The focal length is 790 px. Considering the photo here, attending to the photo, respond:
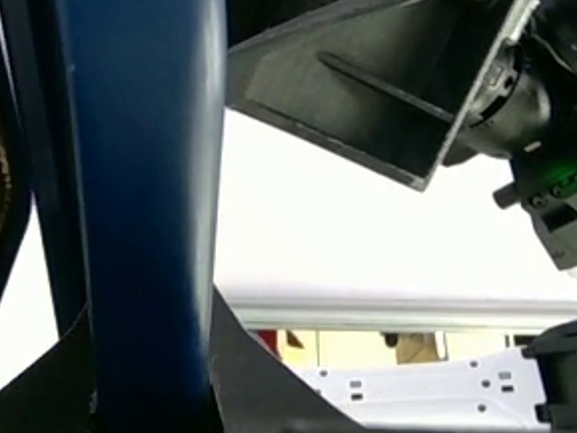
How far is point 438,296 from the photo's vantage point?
3.247 ft

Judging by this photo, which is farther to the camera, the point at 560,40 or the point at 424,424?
the point at 424,424

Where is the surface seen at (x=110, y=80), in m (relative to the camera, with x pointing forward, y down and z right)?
(0.065, -0.012, -0.015)

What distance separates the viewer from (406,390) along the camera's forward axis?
1.964 feet

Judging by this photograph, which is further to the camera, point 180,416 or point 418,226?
point 418,226

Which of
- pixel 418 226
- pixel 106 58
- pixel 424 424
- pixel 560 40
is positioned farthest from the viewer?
pixel 418 226

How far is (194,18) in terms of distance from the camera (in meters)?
0.066

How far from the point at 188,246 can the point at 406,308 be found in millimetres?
949

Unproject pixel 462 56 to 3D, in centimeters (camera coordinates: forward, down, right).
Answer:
(25.0, -5.0, 5.3)

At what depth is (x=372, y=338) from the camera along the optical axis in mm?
1010

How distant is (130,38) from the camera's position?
6.4 cm

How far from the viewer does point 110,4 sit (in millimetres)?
63

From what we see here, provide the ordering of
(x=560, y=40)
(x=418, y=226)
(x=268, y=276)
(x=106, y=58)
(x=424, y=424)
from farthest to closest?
(x=268, y=276), (x=418, y=226), (x=424, y=424), (x=560, y=40), (x=106, y=58)

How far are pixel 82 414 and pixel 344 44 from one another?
171mm

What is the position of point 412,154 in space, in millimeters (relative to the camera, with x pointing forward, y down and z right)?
(251, -19, 38)

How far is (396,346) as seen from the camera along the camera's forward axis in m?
1.011

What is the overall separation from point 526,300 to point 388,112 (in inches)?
31.38

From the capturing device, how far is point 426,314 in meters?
0.995

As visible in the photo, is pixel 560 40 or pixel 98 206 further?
pixel 560 40

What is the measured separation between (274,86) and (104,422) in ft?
0.517

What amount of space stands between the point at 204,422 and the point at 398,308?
3.100 ft

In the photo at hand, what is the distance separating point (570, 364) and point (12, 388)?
1.783 feet

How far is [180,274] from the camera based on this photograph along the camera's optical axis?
0.246 feet
